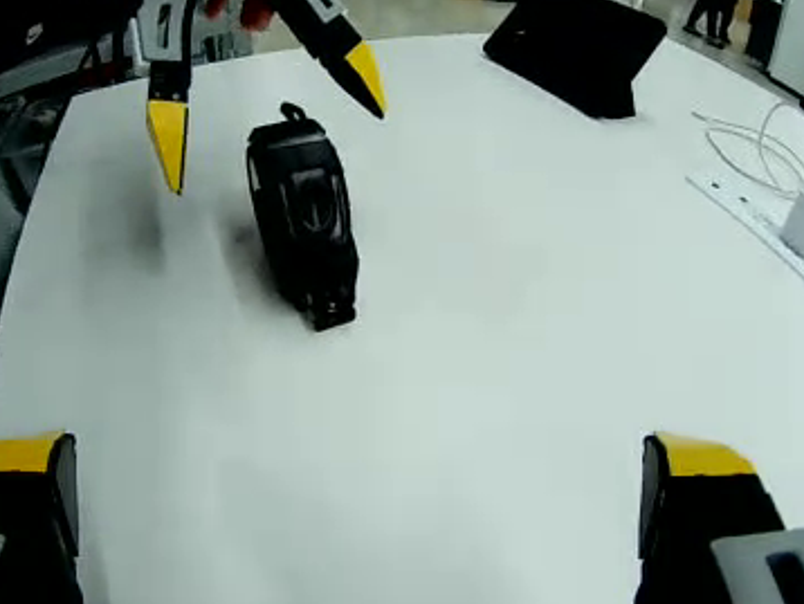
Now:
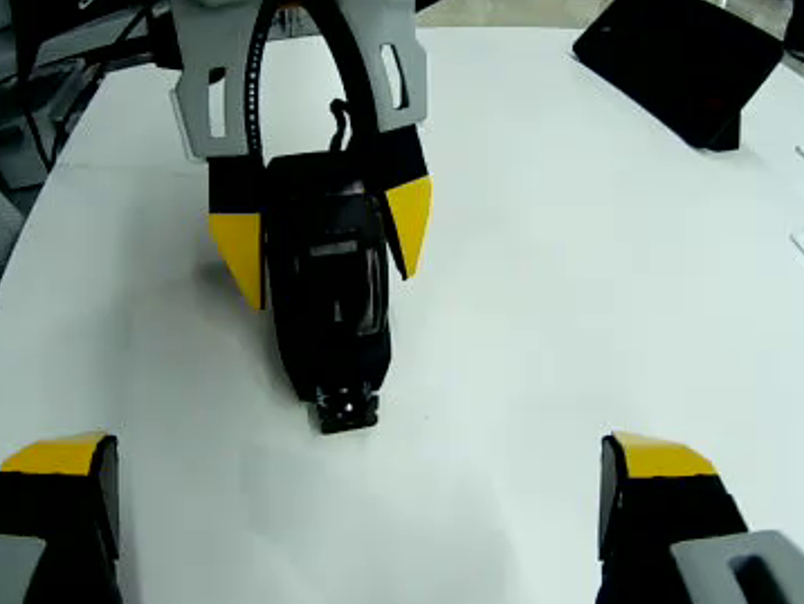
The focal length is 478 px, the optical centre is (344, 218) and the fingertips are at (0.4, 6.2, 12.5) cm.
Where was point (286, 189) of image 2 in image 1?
[264, 143]
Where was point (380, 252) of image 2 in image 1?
[340, 178]
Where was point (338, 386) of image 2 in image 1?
[321, 291]
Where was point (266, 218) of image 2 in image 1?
[252, 166]
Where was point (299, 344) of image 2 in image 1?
[291, 255]
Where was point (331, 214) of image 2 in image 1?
[300, 153]
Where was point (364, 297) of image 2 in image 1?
[333, 211]
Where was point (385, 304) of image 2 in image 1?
[348, 221]
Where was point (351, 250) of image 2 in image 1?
[320, 175]
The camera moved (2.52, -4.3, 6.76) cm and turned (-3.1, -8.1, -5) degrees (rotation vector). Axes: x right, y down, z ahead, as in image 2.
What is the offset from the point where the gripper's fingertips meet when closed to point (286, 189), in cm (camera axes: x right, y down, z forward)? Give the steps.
Same point in image 1: (264, 143)
Lens distortion: small
Corrected for the turn = (264, 143) rotated by (3.1, 8.1, 5) degrees = (340, 114)
Parallax in y = 114 - 189 = -75 px
Pixels from centre = 114 - 218 = -104 px
Depth = (focal length · move down - pixels from centre · move ahead) / parallax = (478 · (-4.3) - (-104) · 6.76) / (-75) = (-2055.4 - (-703.04)) / (-75) = -1352.36 / (-75) = 18.0 cm
Right of the camera = (x - centre x) · depth / focal length = (286 - 344) · 18.0 / 478 = -2.2 cm
Down from the camera = (y - centre y) · depth / focal length = (189 - 218) · 18.0 / 478 = -1.1 cm
From the fingertips = (right, down, depth) - fingertips = (-2.2, -1.1, 18.0) - (0.4, 6.2, 12.5) = (-2.6, -7.3, 5.5) cm
Between the fingers? no
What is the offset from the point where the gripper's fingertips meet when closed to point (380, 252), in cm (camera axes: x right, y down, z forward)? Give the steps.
Same point in image 1: (340, 178)
Lens distortion: small
Corrected for the turn = (340, 178) rotated by (3.1, 8.1, 5) degrees = (413, 154)
Parallax in y = 154 - 252 = -98 px
Pixels from centre = 154 - 218 = -64 px
Depth = (focal length · move down - pixels from centre · move ahead) / parallax = (478 · (-4.3) - (-64) · 6.76) / (-98) = (-2055.4 - (-432.64)) / (-98) = -1622.76 / (-98) = 16.6 cm
Right of the camera = (x - centre x) · depth / focal length = (380 - 344) · 16.6 / 478 = 1.3 cm
Down from the camera = (y - centre y) · depth / focal length = (252 - 218) · 16.6 / 478 = 1.2 cm
From the fingertips = (right, down, depth) - fingertips = (1.3, 1.2, 16.6) - (0.4, 6.2, 12.5) = (0.9, -5.0, 4.1) cm
Between the fingers? no
